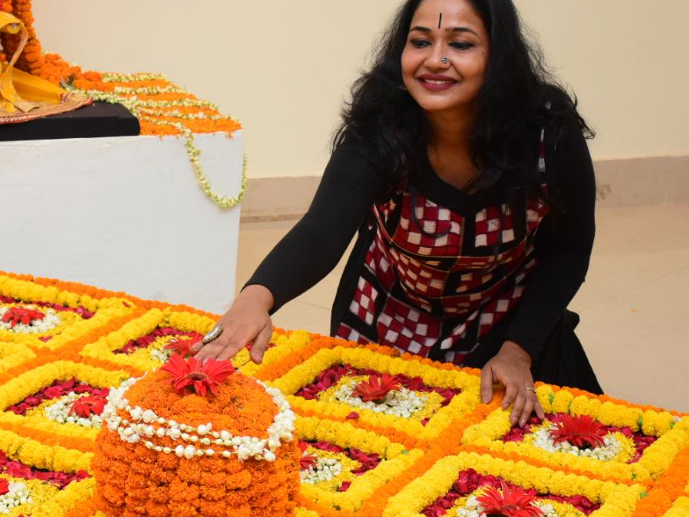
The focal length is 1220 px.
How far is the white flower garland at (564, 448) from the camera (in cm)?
212.9
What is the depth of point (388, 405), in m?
2.289
